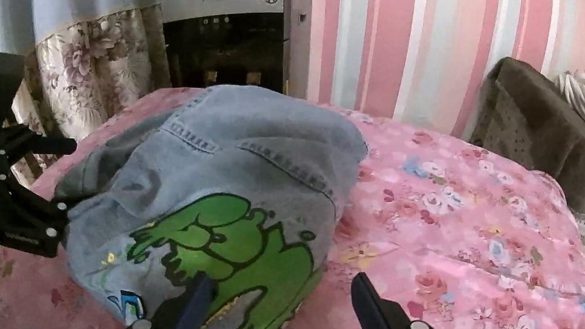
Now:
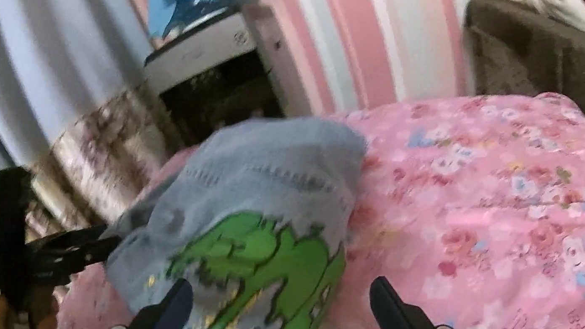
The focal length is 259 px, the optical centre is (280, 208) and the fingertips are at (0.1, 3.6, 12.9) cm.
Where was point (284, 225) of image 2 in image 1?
[274, 224]
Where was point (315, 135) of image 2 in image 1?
[324, 128]
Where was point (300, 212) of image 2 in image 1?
[293, 213]
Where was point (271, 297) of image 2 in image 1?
[246, 308]
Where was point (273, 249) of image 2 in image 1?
[257, 251]
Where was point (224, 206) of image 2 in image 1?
[208, 183]
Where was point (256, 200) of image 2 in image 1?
[246, 184]
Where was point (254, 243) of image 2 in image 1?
[236, 238]
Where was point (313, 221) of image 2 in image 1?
[305, 228]
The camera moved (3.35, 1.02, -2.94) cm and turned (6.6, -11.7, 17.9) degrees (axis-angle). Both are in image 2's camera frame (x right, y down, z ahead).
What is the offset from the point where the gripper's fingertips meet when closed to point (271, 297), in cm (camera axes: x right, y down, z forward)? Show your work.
Match in image 1: (246, 308)
Lens distortion: small
With the camera's turn undone = (246, 308) rotated by (-6.6, 11.7, -17.9) degrees = (337, 342)
Shift in x = 337 - 271 = 66 px
Pixels from centre = 337 - 280 = 57 px
Depth = (focal length * move right - pixels from centre * move ahead) / shift = (259 * 3.35 - 57 * (-2.94)) / 66 = (867.65 - (-167.58)) / 66 = 1035.23 / 66 = 15.7 cm
Right of the camera ≈ -0.5 cm
Down from the camera ≈ 5.7 cm
Offset = (right, down, depth) - fingertips = (-0.5, 5.7, 15.7) - (0.1, 3.6, 12.9) = (-0.6, 2.1, 2.8) cm
Between the fingers? no
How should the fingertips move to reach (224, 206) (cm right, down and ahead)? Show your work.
Match in image 1: (208, 183)
Lens distortion: small
With the camera's turn undone = (208, 183) rotated by (-6.6, 11.7, -17.9) degrees = (262, 227)
Shift in x = 262 - 224 = 38 px
Pixels from centre = 262 - 280 = -18 px
Depth = (focal length * move right - pixels from centre * move ahead) / shift = (259 * 3.35 - (-18) * (-2.94)) / 38 = (867.65 - 52.92) / 38 = 814.73 / 38 = 21.4 cm
Right of the camera = (x - centre x) * depth / focal length = (224 - 280) * 21.4 / 259 = -4.6 cm
Down from the camera = (y - centre y) * depth / focal length = (206 - 208) * 21.4 / 259 = -0.2 cm
Offset = (right, down, depth) - fingertips = (-4.6, -0.2, 21.4) - (0.1, 3.6, 12.9) = (-4.7, -3.8, 8.5) cm
Between the fingers? no
